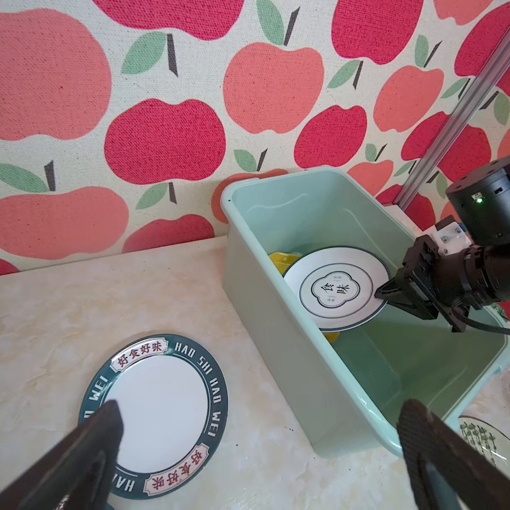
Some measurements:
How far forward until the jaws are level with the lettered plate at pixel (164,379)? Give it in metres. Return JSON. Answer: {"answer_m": 0.224}
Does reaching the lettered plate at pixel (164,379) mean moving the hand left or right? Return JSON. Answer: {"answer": "left"}
